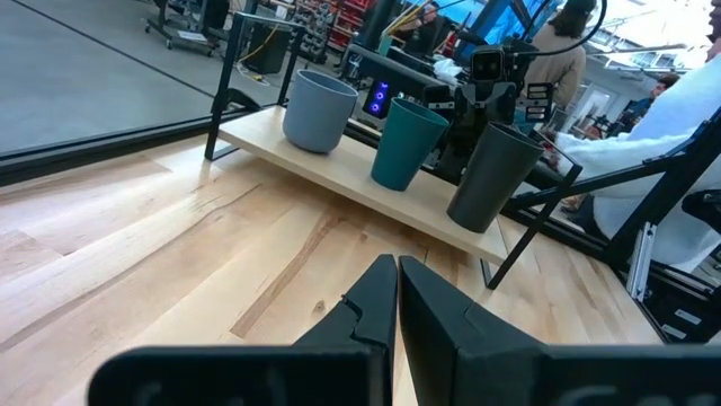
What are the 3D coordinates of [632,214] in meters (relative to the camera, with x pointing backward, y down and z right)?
(-0.823, 0.018, 0.613)

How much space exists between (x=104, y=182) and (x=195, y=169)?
10.2 cm

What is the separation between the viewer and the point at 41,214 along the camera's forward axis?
1.032ft

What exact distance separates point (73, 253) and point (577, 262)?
80.7cm

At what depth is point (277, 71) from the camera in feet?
11.495

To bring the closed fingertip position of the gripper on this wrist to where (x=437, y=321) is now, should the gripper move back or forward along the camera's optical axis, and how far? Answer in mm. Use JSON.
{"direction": "back", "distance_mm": 43}

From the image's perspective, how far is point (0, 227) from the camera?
0.954 ft

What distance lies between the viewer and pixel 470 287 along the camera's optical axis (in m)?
0.512

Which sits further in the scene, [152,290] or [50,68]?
[50,68]

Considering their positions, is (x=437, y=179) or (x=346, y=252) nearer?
(x=346, y=252)

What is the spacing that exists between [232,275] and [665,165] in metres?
0.853

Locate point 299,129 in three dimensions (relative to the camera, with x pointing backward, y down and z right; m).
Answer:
(-0.509, -0.108, -0.090)

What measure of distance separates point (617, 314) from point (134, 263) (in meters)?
0.721

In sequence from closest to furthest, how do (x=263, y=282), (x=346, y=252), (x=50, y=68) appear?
(x=263, y=282), (x=346, y=252), (x=50, y=68)

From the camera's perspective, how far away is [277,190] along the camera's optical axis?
1.617 feet

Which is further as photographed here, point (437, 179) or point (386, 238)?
point (437, 179)

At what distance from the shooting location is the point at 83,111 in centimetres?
182.4

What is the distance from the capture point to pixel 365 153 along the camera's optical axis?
2.031 ft

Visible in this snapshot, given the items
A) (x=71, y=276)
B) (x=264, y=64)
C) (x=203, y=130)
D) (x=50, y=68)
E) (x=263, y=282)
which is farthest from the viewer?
(x=264, y=64)

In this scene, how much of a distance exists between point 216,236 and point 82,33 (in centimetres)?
310.8

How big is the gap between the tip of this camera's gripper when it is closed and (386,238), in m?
0.392

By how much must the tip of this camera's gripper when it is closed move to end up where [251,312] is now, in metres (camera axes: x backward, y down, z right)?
(-0.208, 0.073, -0.108)

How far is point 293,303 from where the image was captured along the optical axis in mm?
344

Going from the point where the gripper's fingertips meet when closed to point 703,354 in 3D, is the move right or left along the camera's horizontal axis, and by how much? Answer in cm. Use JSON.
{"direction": "right", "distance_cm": 2.3}

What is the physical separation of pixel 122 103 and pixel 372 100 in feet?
5.509

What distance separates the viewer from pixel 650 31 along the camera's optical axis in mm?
3656

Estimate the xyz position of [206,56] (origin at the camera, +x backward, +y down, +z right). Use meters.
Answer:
(-3.115, -1.288, -1.349)
